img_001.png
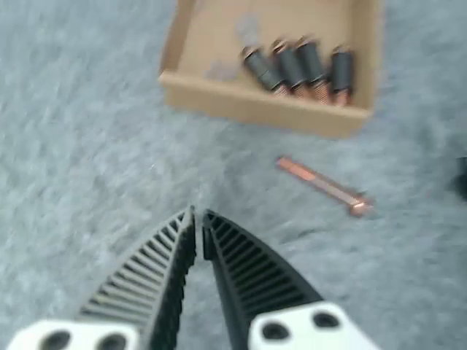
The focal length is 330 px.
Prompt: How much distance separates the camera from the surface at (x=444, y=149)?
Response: ~23.7 centimetres.

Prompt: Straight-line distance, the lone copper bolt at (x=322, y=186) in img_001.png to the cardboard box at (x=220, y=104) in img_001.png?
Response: ~9.1 centimetres.

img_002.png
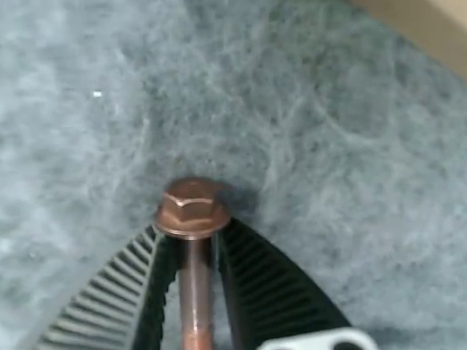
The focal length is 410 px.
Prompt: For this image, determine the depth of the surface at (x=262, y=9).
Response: ~10.3 centimetres.

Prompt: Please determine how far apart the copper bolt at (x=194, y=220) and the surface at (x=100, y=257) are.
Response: ~3.4 centimetres.

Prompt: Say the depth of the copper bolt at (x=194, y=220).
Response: ~11.0 centimetres.

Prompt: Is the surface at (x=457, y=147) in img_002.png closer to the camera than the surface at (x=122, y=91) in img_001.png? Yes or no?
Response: Yes.

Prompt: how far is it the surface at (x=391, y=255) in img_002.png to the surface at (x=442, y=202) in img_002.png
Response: ~2.3 centimetres.

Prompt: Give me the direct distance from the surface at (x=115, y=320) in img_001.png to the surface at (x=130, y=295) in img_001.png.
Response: ~0.8 centimetres.

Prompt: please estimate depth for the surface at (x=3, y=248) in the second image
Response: ~11.8 centimetres.

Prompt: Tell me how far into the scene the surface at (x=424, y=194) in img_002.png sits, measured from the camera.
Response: ~12.5 centimetres.

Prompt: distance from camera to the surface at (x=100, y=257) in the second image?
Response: ~12.2 centimetres.

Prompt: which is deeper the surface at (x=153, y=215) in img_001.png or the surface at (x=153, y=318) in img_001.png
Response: The surface at (x=153, y=215) in img_001.png.

